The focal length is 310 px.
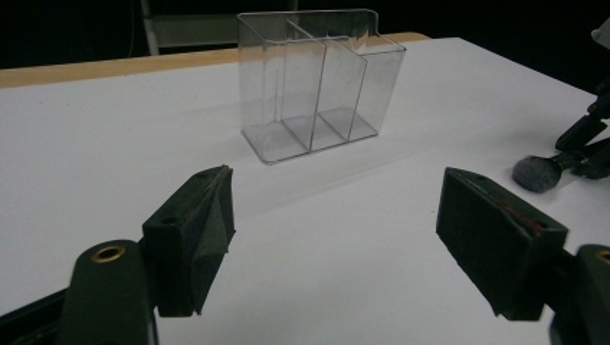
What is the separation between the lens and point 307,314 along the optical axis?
0.556ft

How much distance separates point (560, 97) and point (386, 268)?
0.44 metres

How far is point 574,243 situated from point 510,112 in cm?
21.4

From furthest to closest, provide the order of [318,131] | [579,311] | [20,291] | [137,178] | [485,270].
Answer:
[318,131] → [137,178] → [20,291] → [485,270] → [579,311]

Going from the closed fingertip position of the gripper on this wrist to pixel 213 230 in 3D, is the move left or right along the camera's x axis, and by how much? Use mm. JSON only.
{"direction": "left", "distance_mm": 34}

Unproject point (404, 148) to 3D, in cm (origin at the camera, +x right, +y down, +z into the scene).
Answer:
(9.7, -2.3, 30.3)

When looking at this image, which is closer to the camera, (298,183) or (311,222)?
(311,222)

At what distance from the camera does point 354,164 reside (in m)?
0.28

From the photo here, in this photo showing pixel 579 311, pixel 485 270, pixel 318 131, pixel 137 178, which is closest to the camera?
pixel 579 311

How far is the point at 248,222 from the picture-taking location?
21.3cm

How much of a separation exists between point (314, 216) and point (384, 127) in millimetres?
152

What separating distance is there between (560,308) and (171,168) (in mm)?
241

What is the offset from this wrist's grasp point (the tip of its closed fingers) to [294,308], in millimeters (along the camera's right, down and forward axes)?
(-16, 67, 57)

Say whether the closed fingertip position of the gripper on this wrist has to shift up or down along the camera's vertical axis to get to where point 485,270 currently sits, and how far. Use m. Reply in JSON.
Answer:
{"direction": "down", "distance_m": 0.017}

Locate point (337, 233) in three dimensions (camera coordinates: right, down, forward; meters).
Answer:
(0.022, 0.042, 0.214)

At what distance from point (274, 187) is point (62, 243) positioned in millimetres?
136

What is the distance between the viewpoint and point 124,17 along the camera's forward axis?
138.8cm

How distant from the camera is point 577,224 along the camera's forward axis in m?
0.25

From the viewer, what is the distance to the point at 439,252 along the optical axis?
21.2 centimetres

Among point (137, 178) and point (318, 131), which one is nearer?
point (137, 178)

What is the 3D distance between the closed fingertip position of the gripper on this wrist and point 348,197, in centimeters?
13.2

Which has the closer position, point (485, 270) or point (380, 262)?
point (485, 270)

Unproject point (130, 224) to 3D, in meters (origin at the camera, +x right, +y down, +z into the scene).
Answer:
(-0.112, 0.033, 0.199)

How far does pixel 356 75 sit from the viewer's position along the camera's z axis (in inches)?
9.64

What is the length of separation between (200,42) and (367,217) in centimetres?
163.2

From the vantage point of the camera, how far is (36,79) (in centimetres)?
35.2

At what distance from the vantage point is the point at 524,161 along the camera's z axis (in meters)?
0.28
